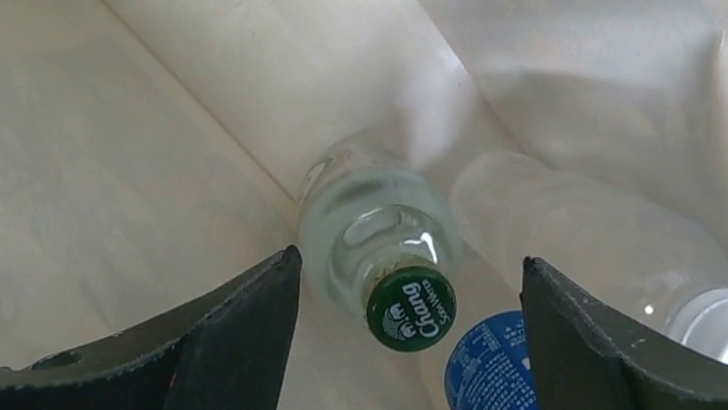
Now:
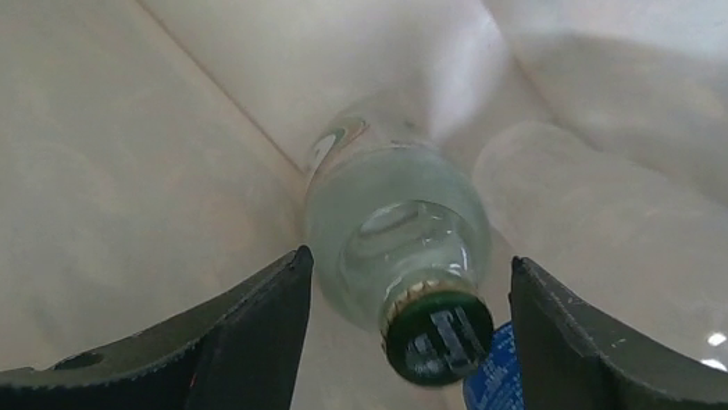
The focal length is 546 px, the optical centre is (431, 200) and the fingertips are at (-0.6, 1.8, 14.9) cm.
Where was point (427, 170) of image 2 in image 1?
[403, 182]
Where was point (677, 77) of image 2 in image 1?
[614, 102]
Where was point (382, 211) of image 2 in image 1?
[366, 216]
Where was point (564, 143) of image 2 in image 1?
[527, 166]
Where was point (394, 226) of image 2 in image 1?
[376, 233]
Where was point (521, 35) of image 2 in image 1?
[485, 75]
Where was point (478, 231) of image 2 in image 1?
[447, 232]
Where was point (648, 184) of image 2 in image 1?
[596, 192]
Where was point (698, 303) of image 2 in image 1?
[631, 279]
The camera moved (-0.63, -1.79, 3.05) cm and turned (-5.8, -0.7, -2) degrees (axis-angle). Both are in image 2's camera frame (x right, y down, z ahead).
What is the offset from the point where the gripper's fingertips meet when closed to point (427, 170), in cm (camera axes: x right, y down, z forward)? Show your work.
In image 1: (403, 182)
Lens distortion: small
With the camera's turn undone = (403, 182) rotated by (5.8, 0.7, 2) degrees = (411, 125)
Disparity in y = 125 - 170 = -45 px
Pixels from centre = 125 - 200 = -75 px
Depth = (focal length × move down - pixels from centre × move ahead) / disparity = (546 × (-1.79) - (-75) × 3.05) / (-45) = (-977.34 - (-228.75)) / (-45) = -748.59 / (-45) = 16.6 cm
Right of the camera = (x - centre x) × depth / focal length = (427 - 431) × 16.6 / 546 = -0.1 cm
Down from the camera = (y - centre y) × depth / focal length = (170 - 200) × 16.6 / 546 = -0.9 cm
From the fingertips = (right, down, depth) - fingertips = (-0.1, -0.9, 16.6) - (-0.6, 1.8, 14.9) = (0.5, -2.7, 1.7) cm
If I closed now, would that point be between the fingertips? no
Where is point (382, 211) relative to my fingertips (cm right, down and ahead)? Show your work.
In image 1: (366, 216)
Lens distortion: small
With the camera's turn undone = (366, 216) rotated by (5.8, 0.7, 2) degrees = (373, 159)
Disparity in y = 159 - 211 = -52 px
Pixels from centre = 159 - 200 = -41 px
Depth = (focal length × move down - pixels from centre × move ahead) / disparity = (546 × (-1.79) - (-41) × 3.05) / (-52) = (-977.34 - (-125.05)) / (-52) = -852.29 / (-52) = 16.4 cm
Right of the camera = (x - centre x) × depth / focal length = (382 - 431) × 16.4 / 546 = -1.5 cm
Down from the camera = (y - centre y) × depth / focal length = (211 - 200) × 16.4 / 546 = 0.3 cm
From the fingertips = (right, down, depth) - fingertips = (-1.5, 0.3, 16.4) - (-0.6, 1.8, 14.9) = (-0.9, -1.5, 1.5) cm
If I closed now, would that point be between the fingertips? no
